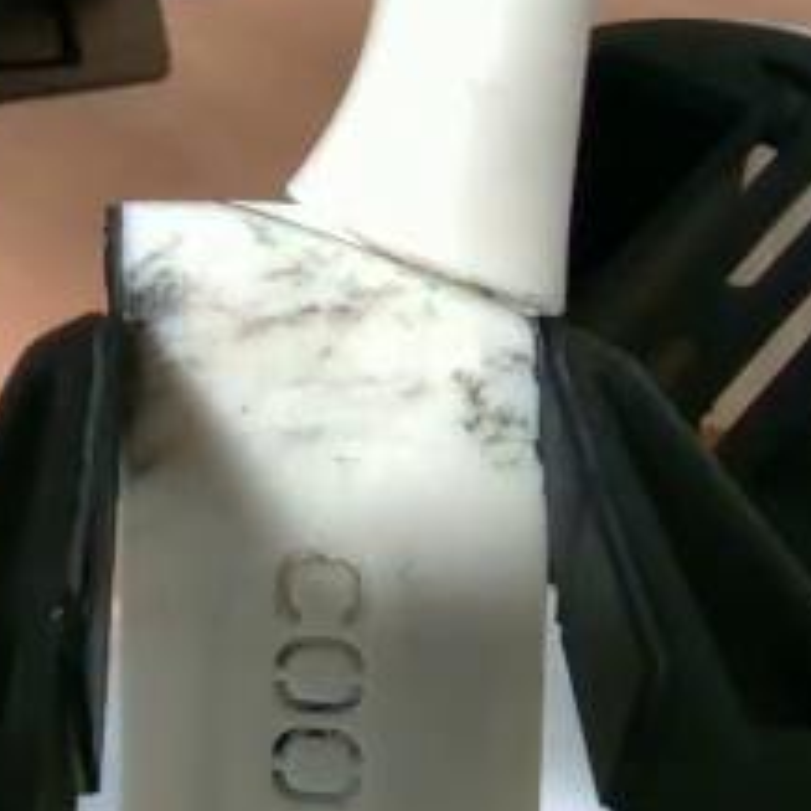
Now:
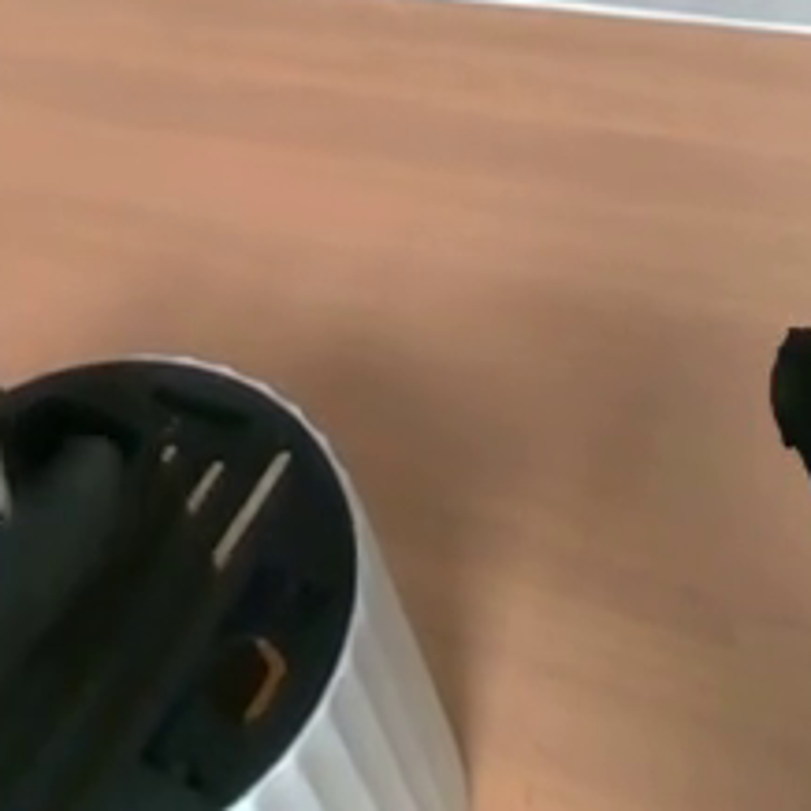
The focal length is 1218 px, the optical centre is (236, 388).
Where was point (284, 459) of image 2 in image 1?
out of view
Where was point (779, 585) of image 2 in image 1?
out of view
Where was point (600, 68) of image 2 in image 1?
out of view
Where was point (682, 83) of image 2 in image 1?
out of view
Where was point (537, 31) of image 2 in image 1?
out of view
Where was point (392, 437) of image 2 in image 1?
out of view
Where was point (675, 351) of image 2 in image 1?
out of view
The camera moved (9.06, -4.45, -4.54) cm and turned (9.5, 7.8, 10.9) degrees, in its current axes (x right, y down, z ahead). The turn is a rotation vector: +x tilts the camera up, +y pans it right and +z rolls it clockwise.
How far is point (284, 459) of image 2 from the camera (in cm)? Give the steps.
Same point in image 1: out of view, so can't triangulate
Depth by eye ≈ 32.3 cm
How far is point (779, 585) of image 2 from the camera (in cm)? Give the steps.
Same point in image 1: out of view, so can't triangulate
Depth by eye ≈ 47.7 cm
